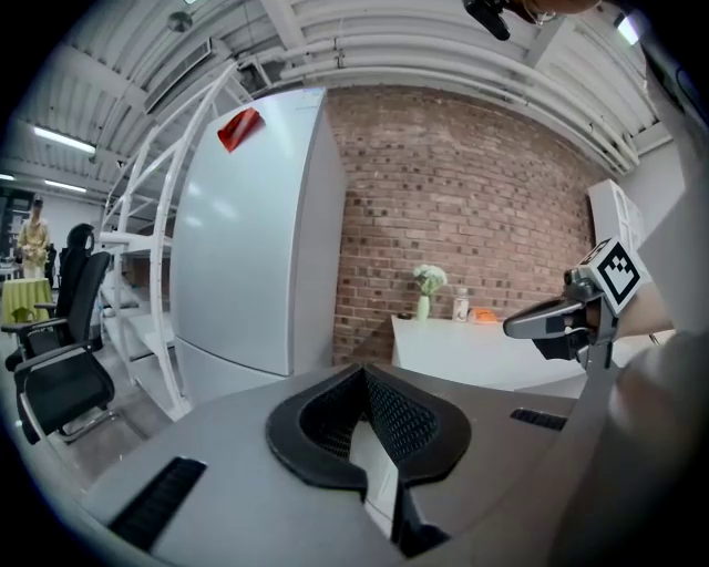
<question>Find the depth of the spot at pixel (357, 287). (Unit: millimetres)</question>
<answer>953</answer>
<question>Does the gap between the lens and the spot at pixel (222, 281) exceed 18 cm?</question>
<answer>Yes.</answer>
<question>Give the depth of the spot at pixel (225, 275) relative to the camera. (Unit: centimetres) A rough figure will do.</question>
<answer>37</answer>
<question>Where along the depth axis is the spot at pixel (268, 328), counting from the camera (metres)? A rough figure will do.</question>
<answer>0.36</answer>
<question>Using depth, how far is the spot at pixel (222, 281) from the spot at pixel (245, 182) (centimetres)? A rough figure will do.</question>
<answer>27</answer>
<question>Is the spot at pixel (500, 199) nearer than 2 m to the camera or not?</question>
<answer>Yes.</answer>
